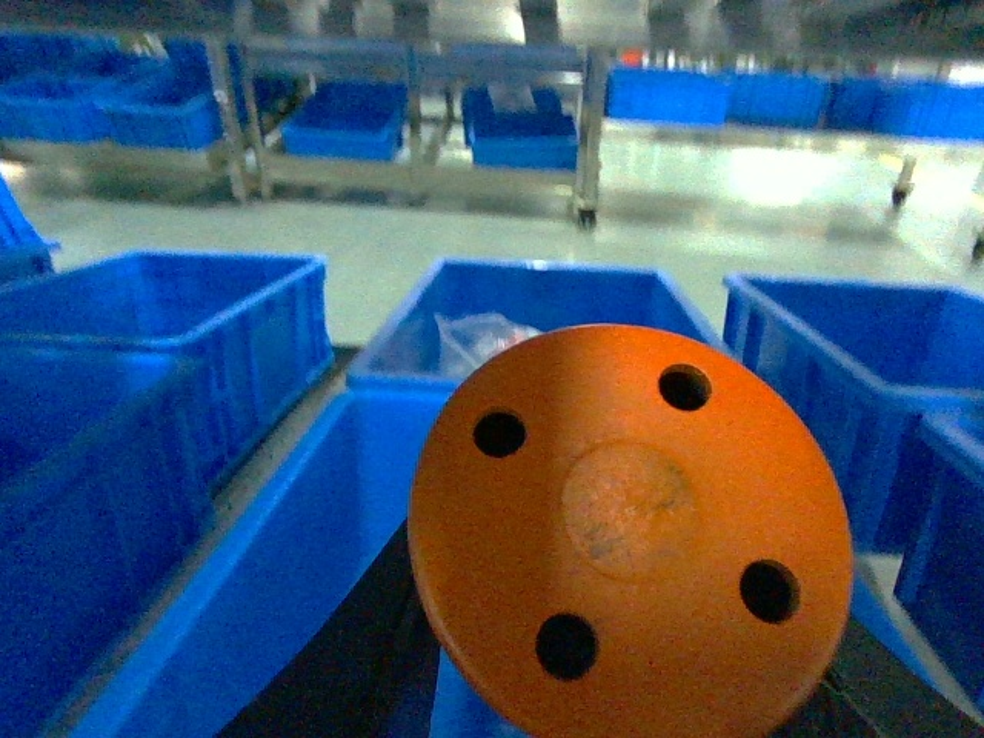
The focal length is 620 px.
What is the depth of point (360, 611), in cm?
7.2
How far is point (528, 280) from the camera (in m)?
0.928
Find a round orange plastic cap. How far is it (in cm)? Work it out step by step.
Position in the image: (631, 538)
Edge pixels: (409, 531), (847, 531)
Apparent size = 847 - 409 = 438 px
True size: about 4.6 cm
Distance = focal length * true size / apparent size = 620 * 4.6 / 438 = 6.5 cm
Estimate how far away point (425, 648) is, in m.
0.068
